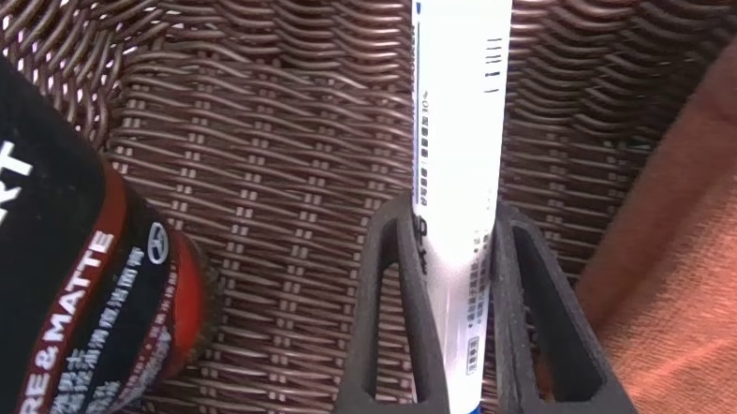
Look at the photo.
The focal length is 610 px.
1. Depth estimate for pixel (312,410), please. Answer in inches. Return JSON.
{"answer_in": 8}
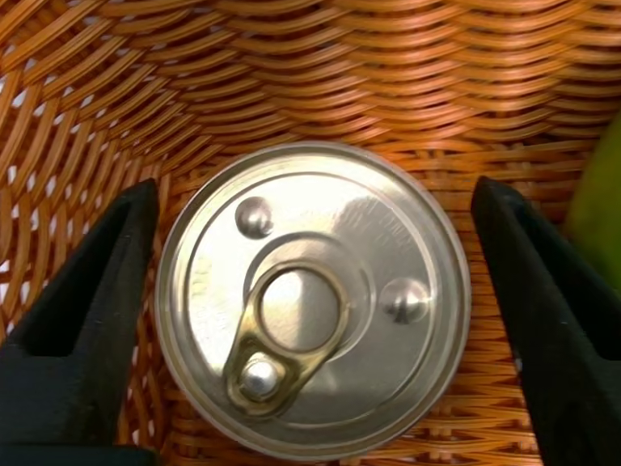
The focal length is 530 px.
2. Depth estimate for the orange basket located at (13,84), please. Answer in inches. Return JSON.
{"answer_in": 4}
